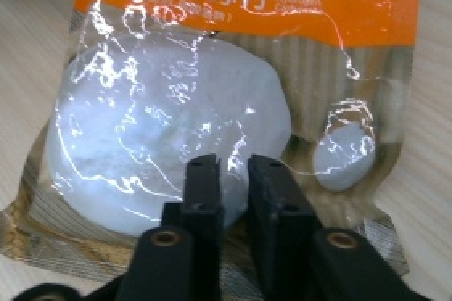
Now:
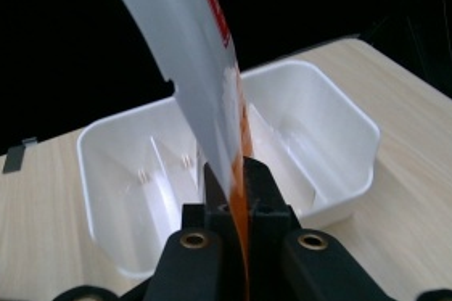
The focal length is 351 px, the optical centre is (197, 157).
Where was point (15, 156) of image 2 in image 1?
out of view
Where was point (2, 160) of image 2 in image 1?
out of view
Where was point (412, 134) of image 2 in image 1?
out of view
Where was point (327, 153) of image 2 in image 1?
out of view
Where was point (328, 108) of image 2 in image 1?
out of view
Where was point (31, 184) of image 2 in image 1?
out of view
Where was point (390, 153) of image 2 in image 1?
out of view
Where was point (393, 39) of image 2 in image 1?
out of view
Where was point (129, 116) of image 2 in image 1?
out of view
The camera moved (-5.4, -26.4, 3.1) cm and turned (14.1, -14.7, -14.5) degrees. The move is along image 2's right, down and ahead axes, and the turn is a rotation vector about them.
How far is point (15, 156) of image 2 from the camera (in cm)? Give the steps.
Match in image 1: out of view, so can't triangulate
Depth by eye ≈ 44.7 cm
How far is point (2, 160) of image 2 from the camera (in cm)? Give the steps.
Match in image 1: out of view, so can't triangulate
Depth by eye ≈ 44.7 cm
